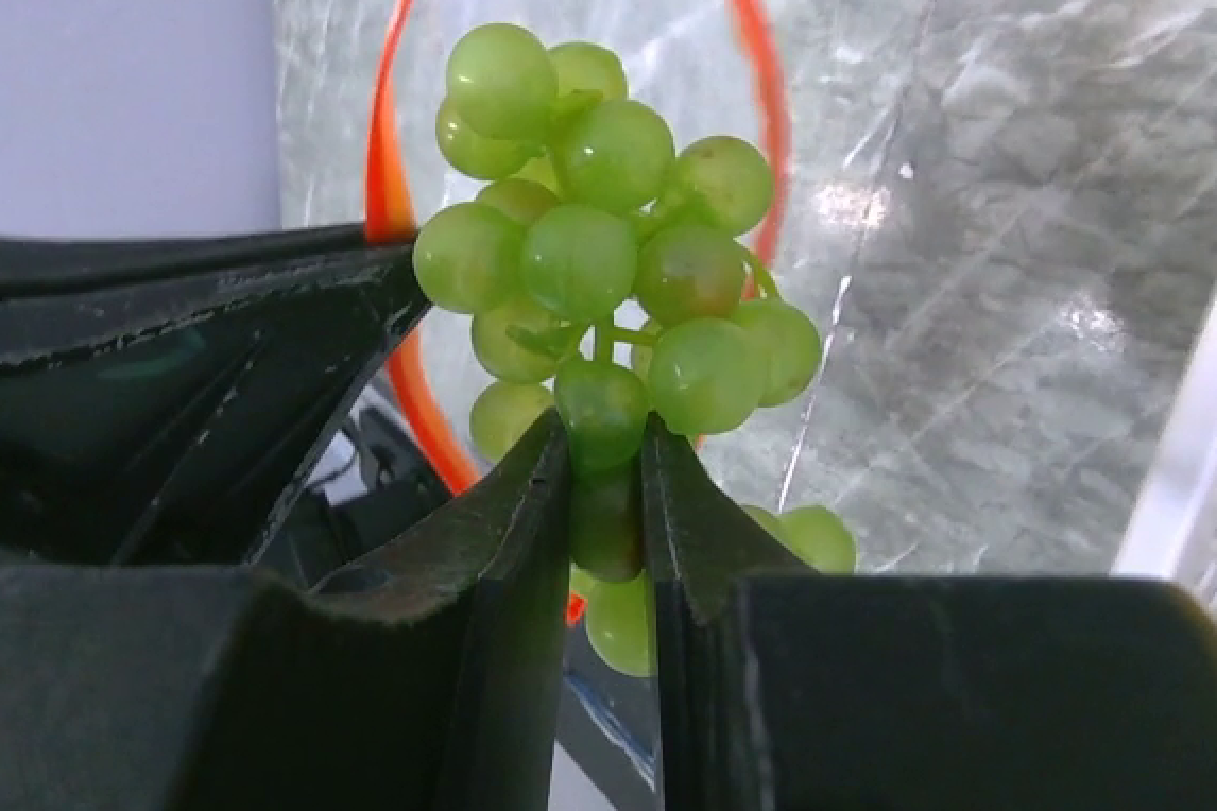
### What's the camera's distance to the round bumpy green fruit at (502,73) (inches)?
5.0 inches

### Looking at the round bumpy green fruit at (502,73), how wide is it (inches)?
0.7 inches

